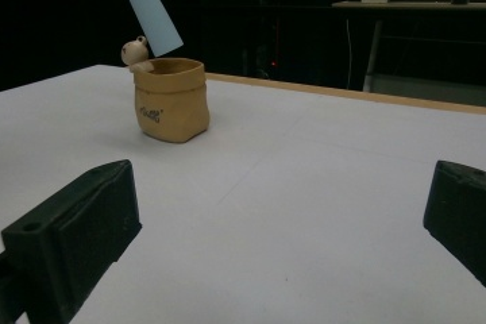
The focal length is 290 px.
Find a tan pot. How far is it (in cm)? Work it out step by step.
Position in the image: (170, 101)
Opposite edges: (135, 102), (206, 98)
Span in pixels = sqrt((206 - 135)^2 + (102 - 98)^2) = 71 px
Physical span ≈ 7.7 cm
Depth = focal length * physical span / span in pixels = 290 * 7.7 / 71 = 31.5 cm
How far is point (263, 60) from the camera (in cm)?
191.4
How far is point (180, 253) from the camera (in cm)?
18.9
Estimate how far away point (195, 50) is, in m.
1.396
